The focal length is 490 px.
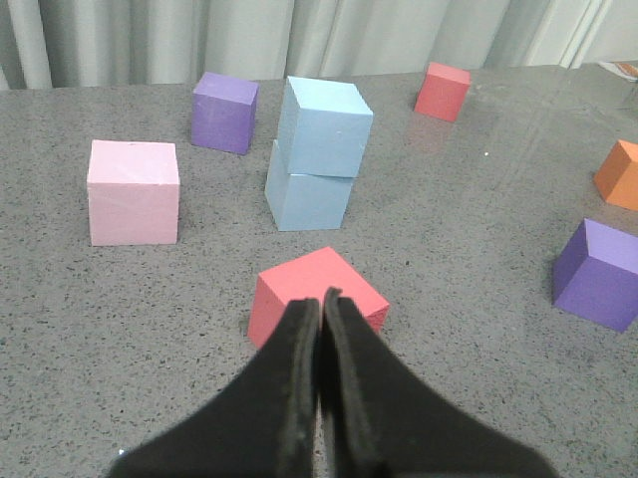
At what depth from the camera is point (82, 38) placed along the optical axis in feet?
1.864

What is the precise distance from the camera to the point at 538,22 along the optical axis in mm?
1015

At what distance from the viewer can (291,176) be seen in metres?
0.405

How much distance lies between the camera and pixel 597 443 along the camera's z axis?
32.7 centimetres

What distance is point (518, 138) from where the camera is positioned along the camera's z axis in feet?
2.362

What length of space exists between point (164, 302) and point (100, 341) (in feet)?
0.163

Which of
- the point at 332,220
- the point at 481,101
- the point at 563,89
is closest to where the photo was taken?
the point at 332,220

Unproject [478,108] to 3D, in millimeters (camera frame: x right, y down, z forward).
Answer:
(254, -175, 789)

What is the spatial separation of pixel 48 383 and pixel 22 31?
0.410 m

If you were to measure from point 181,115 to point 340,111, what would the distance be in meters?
0.267

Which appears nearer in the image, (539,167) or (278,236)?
(278,236)

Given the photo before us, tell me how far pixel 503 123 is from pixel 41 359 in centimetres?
68.3

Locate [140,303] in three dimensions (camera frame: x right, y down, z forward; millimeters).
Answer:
(-126, 61, 344)

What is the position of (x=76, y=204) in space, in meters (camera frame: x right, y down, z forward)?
(-0.205, -0.010, 0.414)

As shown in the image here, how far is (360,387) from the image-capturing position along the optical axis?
7.7cm

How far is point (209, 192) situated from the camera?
0.465 metres

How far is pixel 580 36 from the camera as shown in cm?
108.6

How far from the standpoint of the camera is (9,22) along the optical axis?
0.521 metres

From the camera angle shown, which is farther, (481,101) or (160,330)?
(481,101)

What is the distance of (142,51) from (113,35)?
43mm

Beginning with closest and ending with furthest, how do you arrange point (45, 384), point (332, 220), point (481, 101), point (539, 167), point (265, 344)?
point (265, 344), point (45, 384), point (332, 220), point (539, 167), point (481, 101)

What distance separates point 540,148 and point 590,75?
1.750 feet

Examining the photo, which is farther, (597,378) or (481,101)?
(481,101)
